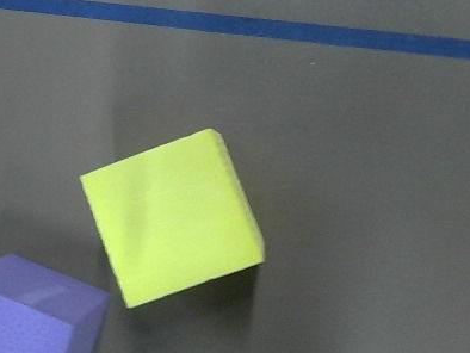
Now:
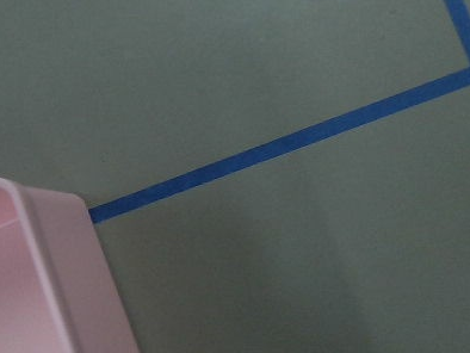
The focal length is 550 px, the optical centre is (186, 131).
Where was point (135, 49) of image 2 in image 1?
out of view
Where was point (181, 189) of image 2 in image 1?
out of view
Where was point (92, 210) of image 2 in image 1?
out of view
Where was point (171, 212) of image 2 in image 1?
out of view
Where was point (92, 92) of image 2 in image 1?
out of view
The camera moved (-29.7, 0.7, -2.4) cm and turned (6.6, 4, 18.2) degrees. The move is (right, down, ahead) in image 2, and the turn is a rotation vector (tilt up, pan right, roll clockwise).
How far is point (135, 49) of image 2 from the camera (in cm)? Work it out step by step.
Match in image 1: out of view, so can't triangulate
Estimated depth ≈ 34.7 cm
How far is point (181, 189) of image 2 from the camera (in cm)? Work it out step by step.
Match in image 1: out of view, so can't triangulate
Estimated depth ≈ 33.5 cm
